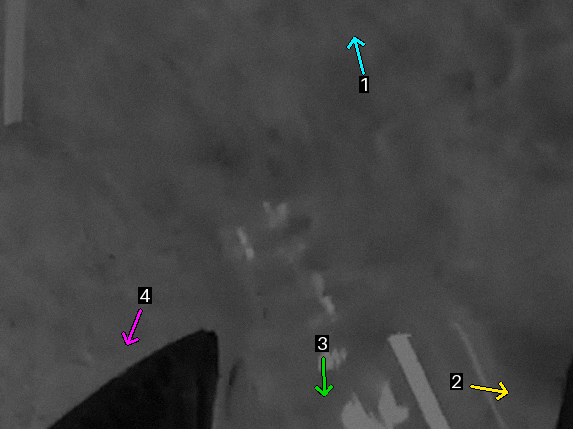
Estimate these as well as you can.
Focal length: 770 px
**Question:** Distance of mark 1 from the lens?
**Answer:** 11.9 centimetres.

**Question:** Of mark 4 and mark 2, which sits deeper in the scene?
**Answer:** Mark 4.

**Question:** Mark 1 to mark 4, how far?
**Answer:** 7.9 centimetres.

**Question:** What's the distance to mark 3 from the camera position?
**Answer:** 14.4 centimetres.

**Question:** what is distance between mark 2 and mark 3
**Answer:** 3.3 centimetres.

